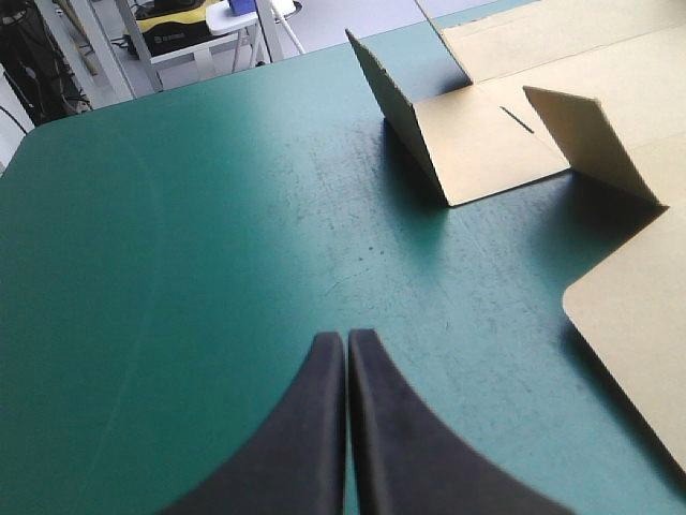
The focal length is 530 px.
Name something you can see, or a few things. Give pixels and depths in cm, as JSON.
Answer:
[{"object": "teal-green cover", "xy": [194, 279], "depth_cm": 41.6}, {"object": "brown box", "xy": [504, 150], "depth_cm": 47.2}]

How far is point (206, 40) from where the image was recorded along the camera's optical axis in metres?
2.60

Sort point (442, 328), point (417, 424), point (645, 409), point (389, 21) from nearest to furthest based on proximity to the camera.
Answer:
1. point (417, 424)
2. point (645, 409)
3. point (442, 328)
4. point (389, 21)

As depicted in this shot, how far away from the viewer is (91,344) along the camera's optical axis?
1.254ft

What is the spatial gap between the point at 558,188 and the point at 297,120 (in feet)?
0.96

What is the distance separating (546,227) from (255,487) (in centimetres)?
36.3

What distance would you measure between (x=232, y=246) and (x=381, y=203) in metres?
0.13

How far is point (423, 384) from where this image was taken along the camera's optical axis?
1.009 ft

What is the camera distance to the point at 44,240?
1.636 ft

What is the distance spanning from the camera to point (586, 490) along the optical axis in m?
0.25

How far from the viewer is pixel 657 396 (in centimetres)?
27.8

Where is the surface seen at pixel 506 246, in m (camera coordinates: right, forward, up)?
(0.120, 0.381, -0.011)

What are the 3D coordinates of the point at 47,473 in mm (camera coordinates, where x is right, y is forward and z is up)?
(-168, 309, -140)

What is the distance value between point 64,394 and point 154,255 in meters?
0.13

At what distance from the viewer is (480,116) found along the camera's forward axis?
20.62 inches

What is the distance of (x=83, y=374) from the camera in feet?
1.19

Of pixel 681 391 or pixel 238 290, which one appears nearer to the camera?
pixel 681 391

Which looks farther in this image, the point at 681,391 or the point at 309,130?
the point at 309,130
